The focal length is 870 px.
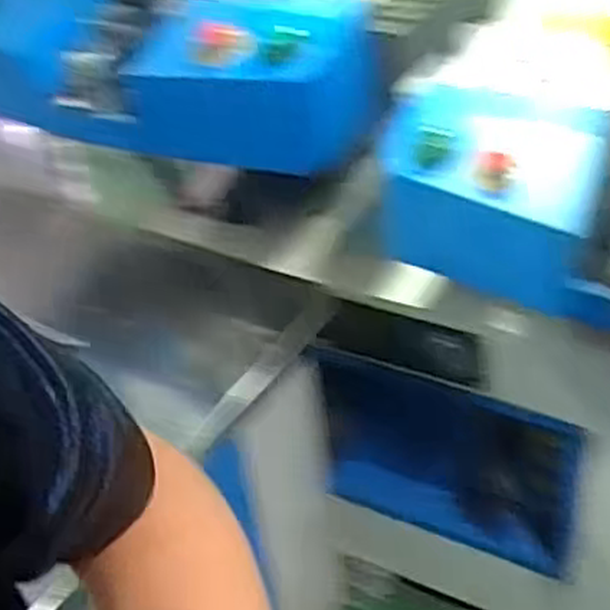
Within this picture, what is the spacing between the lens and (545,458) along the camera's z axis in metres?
1.134

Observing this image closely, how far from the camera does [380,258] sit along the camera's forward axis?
1.118m

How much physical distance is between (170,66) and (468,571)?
945 millimetres

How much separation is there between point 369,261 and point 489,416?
0.257m

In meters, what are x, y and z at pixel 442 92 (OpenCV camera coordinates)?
(0.136, -0.210, 0.863)

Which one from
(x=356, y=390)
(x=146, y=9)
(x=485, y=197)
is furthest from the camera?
(x=356, y=390)

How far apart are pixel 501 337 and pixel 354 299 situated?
0.192 meters

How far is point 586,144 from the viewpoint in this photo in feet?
2.717

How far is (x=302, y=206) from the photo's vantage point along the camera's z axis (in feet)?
3.761

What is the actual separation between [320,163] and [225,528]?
0.573m

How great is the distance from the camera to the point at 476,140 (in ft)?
2.904

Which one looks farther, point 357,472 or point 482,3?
point 357,472

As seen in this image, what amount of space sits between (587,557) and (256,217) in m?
0.695

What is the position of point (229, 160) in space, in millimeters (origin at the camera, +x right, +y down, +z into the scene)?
(-77, -147, 891)

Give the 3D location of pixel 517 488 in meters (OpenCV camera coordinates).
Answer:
(0.300, 0.259, 1.211)

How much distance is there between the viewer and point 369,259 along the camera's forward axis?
1.132m

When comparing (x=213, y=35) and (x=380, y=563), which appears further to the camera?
(x=380, y=563)

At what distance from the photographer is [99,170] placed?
170.7 cm

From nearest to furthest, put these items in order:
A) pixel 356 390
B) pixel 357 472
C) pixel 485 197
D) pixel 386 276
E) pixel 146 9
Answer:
pixel 485 197 < pixel 146 9 < pixel 386 276 < pixel 356 390 < pixel 357 472

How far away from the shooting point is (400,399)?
1.198 m

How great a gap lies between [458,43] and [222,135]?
1.607 ft

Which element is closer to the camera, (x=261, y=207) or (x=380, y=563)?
(x=261, y=207)

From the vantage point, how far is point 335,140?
2.803 feet
